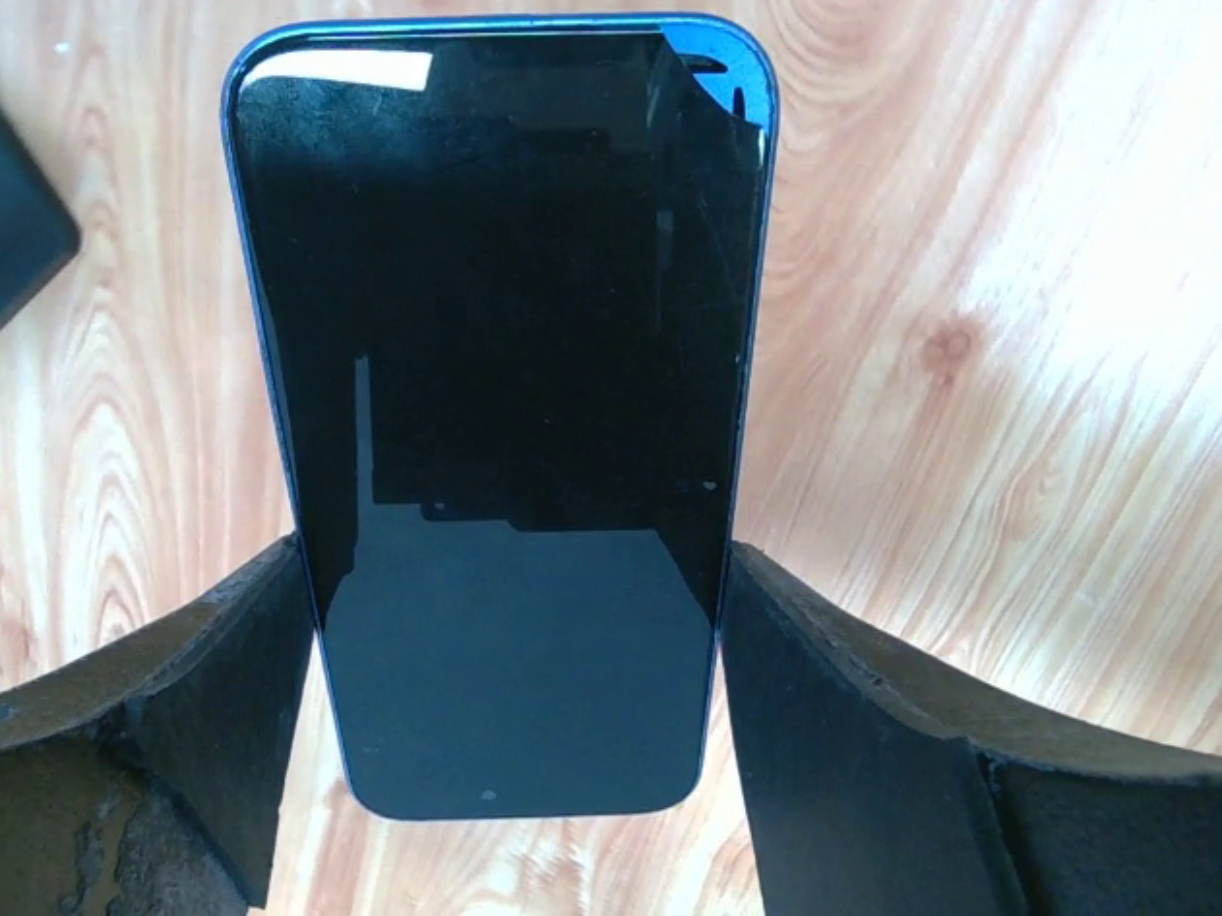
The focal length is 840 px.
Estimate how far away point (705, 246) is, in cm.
11.3
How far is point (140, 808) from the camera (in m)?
0.077
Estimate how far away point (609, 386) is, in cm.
12.1
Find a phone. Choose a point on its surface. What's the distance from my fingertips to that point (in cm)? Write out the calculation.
Where the fingertips would meet: at (520, 557), depth ≈ 14.9 cm
Phone: at (506, 335), depth ≈ 11.7 cm
Ahead = object depth - fingertip depth = 11.7 - 14.9 = -3.2 cm
Right of the fingertips ≈ -0.2 cm
Down from the fingertips ≈ -3.5 cm
Distance = sqrt(ahead^2 + right^2 + down^2) = sqrt((-3.2)^2 + (-0.2)^2 + (-3.5)^2) = 4.7 cm
